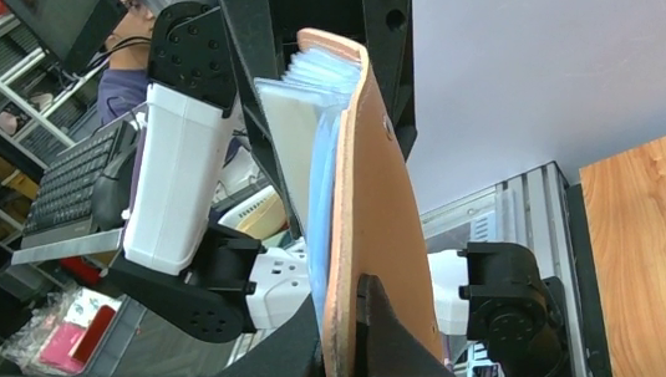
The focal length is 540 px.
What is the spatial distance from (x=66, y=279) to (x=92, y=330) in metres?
1.035

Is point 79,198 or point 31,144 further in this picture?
point 31,144

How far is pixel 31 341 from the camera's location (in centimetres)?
332.9

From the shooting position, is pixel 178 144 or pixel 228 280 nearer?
pixel 178 144

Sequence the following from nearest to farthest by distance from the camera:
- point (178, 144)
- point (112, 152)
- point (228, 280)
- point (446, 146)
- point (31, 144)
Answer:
point (178, 144) → point (228, 280) → point (112, 152) → point (446, 146) → point (31, 144)

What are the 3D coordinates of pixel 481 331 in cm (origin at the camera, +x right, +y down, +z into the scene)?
(12.7, 12.3, 44.5)

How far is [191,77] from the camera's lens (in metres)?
0.342

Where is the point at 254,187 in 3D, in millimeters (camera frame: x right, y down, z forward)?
(-170, -2, 1198)

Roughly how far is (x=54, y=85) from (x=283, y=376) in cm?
447.1

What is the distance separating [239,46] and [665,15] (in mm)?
557

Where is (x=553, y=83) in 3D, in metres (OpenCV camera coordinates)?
(0.276, -0.131, 0.656)

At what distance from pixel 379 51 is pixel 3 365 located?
4.053m

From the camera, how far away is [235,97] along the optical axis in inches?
13.89

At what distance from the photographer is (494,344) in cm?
44.6

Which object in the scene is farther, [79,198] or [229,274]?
[79,198]

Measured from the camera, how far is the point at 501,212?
723 millimetres

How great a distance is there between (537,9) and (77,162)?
23.99 inches

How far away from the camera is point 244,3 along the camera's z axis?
0.212 m

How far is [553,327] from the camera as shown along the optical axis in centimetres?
50.6

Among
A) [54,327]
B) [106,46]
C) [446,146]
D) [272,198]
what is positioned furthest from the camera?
[54,327]

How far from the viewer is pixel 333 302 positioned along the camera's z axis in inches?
3.82

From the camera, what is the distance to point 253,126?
0.261 meters

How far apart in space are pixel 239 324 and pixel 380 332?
1.273ft
